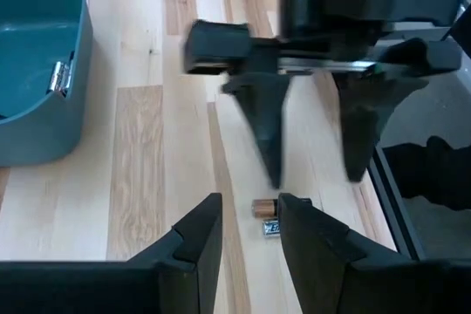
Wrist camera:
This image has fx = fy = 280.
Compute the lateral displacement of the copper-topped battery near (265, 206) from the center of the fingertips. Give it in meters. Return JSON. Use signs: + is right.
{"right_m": 0.025}
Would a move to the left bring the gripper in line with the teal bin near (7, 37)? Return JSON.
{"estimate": true}
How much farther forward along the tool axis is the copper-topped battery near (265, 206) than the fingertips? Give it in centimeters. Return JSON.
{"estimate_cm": 11.0}
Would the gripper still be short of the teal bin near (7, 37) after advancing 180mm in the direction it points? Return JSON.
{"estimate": true}
